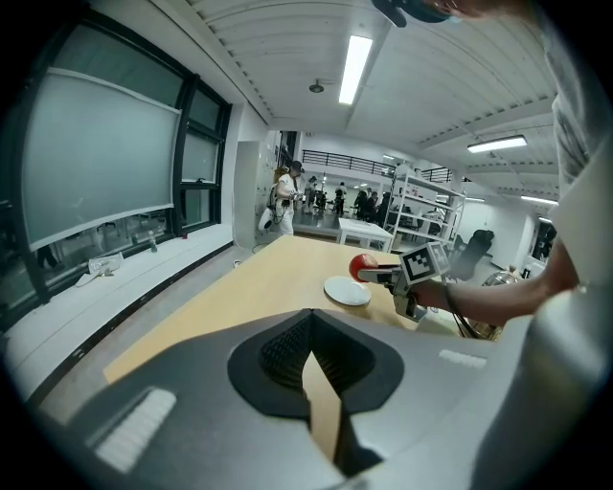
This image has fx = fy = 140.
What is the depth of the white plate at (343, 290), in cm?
43.5
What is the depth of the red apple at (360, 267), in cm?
37.0
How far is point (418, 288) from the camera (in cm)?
24.9
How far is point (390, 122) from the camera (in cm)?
215.9
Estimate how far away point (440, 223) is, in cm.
276.9
